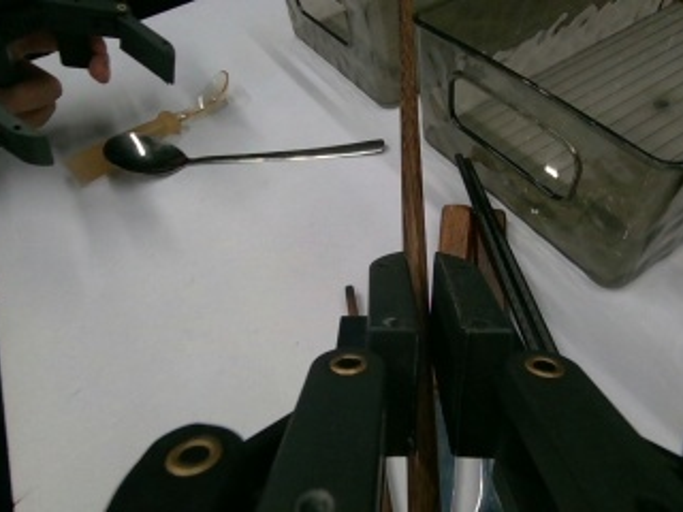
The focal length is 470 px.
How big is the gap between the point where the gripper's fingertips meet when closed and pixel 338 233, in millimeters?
146

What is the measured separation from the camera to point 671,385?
17.2 cm

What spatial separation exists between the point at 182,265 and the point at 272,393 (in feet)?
0.324

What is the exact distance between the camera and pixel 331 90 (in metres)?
0.342

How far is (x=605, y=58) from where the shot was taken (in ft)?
1.002

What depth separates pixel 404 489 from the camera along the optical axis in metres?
0.171

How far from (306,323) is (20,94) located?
0.230 metres

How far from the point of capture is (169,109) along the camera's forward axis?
365 mm

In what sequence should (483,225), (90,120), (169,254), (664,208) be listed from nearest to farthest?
(664,208), (483,225), (169,254), (90,120)

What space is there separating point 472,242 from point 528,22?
155 millimetres

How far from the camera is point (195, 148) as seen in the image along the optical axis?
0.329m

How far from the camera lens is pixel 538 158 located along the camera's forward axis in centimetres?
20.6

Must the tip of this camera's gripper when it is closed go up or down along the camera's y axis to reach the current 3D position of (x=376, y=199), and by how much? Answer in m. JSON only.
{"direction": "up", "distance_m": 0.039}

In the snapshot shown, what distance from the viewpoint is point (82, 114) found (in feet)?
1.266

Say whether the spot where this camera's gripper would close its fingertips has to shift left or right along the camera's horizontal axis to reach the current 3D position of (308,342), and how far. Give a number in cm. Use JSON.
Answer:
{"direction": "left", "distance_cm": 3.2}

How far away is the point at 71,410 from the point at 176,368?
0.050 metres

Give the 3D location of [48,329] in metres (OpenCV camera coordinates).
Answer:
(-0.154, 0.039, 0.254)

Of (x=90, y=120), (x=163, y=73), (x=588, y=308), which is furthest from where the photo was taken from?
(x=90, y=120)

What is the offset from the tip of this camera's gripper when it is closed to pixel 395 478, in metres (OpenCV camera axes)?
(0.004, 0.078, 0.062)

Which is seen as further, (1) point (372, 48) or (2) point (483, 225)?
(1) point (372, 48)

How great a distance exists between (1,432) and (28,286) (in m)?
0.091

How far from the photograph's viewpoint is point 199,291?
25.0cm

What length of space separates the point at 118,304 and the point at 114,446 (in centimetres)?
7.8

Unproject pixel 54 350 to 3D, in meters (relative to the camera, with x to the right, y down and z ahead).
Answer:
(-0.145, 0.048, 0.245)

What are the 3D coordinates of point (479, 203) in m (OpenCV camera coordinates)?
(0.069, -0.026, 0.227)

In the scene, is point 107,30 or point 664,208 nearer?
point 664,208
